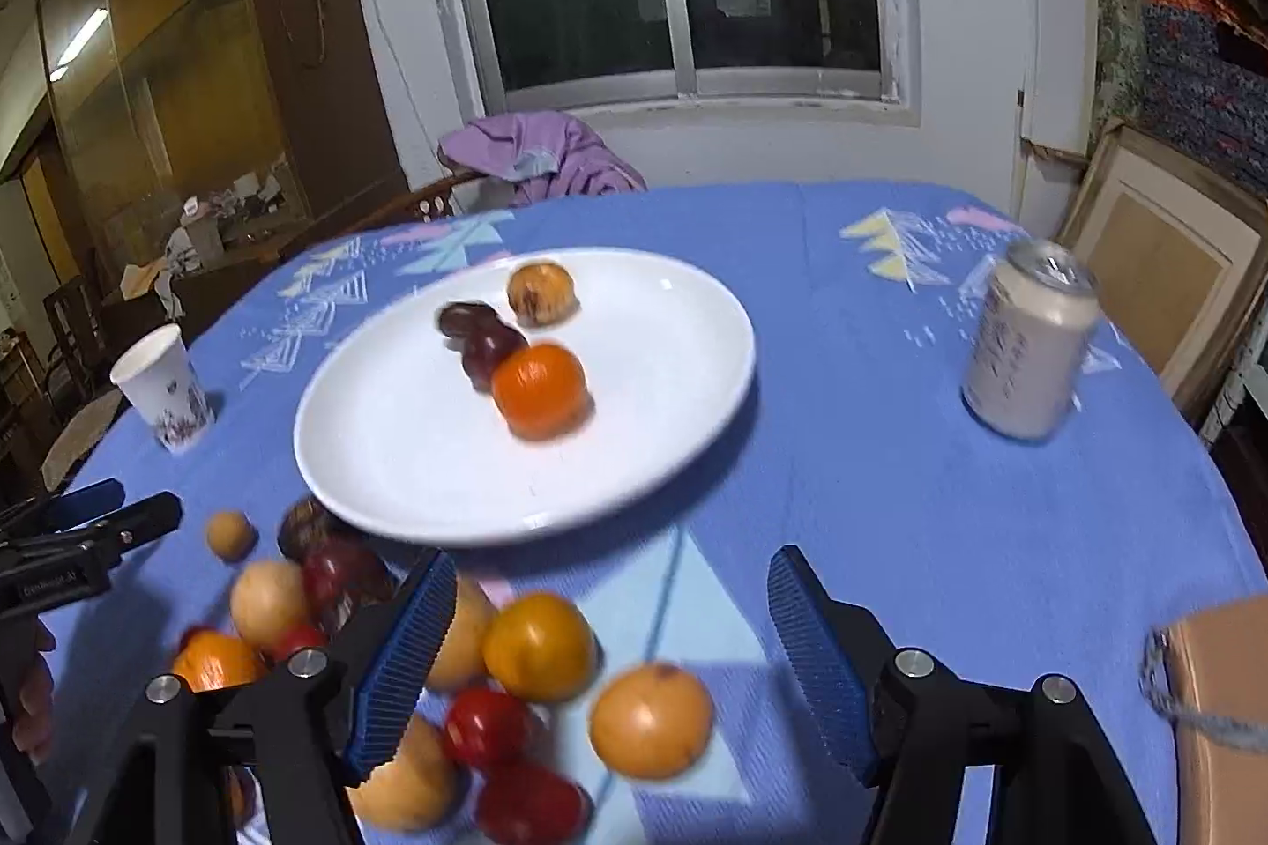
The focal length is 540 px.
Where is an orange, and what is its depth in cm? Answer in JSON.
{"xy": [540, 384], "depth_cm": 24.4}
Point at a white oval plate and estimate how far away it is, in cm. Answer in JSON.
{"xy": [413, 455], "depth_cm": 27.6}
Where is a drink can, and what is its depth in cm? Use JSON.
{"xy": [1040, 317], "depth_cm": 18.5}
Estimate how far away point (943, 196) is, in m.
0.45
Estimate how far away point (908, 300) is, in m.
0.34
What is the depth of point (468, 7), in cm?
113.0
